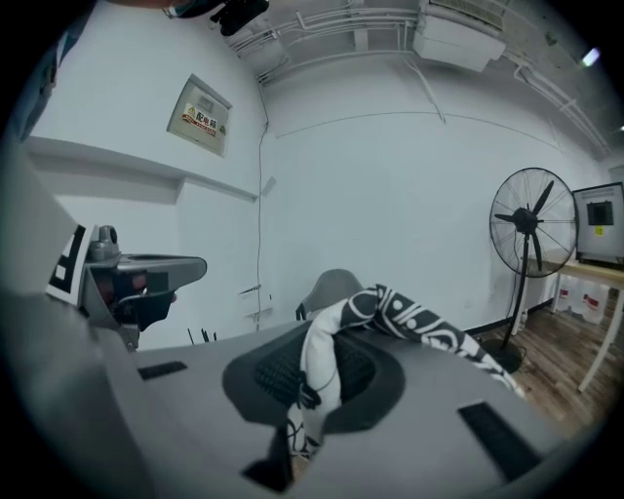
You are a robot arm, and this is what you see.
please estimate depth for the chair located at (336, 287)
[millimetres] A rough figure will do. Tell me briefly.
Answer: It's 1041 millimetres away.
please estimate depth for the spot at (305, 285)
[millimetres] A rough figure will do. Tell me briefly.
Answer: It's 1292 millimetres away.
please estimate depth for the spot at (409, 180)
[millimetres] A rough figure will do. Tell me briefly.
Answer: It's 1007 millimetres away.
please estimate depth for the spot at (199, 158)
[millimetres] A rough figure will do. Tell me briefly.
Answer: It's 675 millimetres away.
